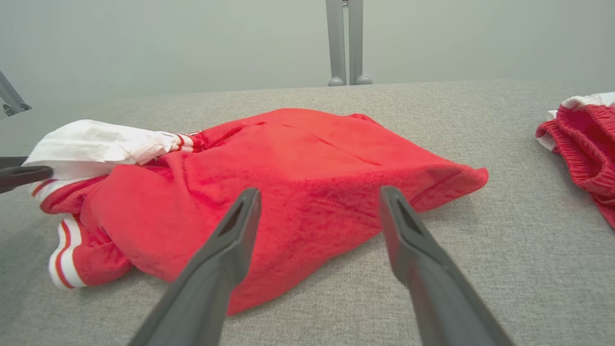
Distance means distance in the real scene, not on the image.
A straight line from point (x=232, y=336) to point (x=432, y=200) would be 16.1 cm long.
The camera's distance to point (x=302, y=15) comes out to 66.0 cm.
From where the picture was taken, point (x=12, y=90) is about 88.2 cm away.
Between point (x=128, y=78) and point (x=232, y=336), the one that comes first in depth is point (x=232, y=336).
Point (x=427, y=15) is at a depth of 63.0 cm.
